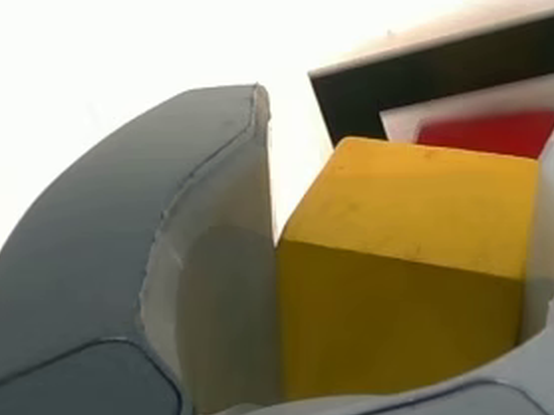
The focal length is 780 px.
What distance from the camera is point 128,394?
70 millimetres

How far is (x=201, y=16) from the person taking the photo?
0.240m

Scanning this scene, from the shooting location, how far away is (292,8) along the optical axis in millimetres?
230

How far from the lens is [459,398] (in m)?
0.062

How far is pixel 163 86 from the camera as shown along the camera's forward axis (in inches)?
10.06

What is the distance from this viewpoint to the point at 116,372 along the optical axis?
0.071 metres

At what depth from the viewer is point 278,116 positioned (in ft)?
0.817

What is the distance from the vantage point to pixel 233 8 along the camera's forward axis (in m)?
0.235
